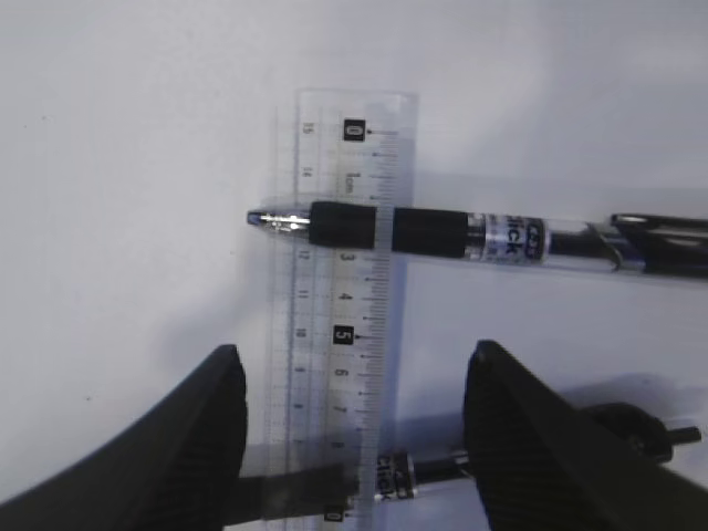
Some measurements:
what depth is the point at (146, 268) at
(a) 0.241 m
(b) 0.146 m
b
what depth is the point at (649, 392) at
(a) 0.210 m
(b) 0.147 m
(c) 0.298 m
b
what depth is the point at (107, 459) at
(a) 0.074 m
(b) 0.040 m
a
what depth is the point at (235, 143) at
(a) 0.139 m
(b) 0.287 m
a
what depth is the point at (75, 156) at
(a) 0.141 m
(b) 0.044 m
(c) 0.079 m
a
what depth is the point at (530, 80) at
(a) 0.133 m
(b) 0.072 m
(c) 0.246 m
a
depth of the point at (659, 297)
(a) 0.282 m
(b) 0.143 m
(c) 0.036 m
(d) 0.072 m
b
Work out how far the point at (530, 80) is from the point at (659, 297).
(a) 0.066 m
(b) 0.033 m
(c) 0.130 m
a
